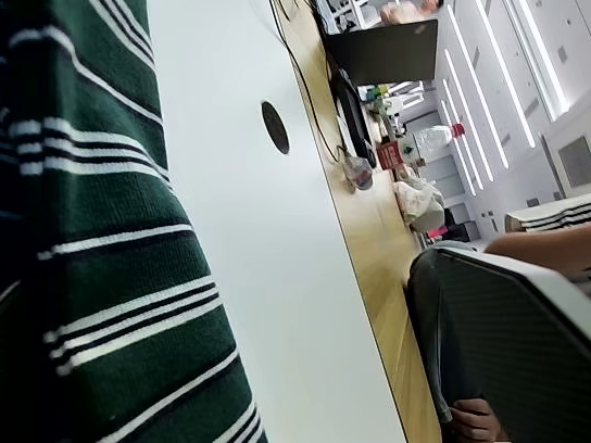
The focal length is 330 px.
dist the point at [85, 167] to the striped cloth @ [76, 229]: 18 mm
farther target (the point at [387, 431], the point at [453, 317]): the point at [387, 431]
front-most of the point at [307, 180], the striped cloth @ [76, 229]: the striped cloth @ [76, 229]
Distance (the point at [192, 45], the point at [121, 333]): 198 mm
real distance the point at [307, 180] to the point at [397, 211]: 950 mm
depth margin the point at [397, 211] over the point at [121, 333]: 1143 mm
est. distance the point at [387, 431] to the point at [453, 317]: 295 mm
